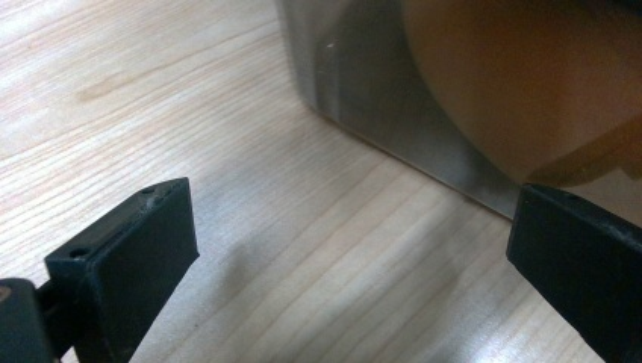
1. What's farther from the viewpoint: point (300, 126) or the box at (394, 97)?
point (300, 126)
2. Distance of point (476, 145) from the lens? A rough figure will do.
9 centimeters
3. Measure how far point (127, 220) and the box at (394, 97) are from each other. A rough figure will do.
7 centimeters
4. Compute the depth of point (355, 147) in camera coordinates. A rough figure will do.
13 centimeters
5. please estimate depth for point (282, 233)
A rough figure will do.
12 centimeters
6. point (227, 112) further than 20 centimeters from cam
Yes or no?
no
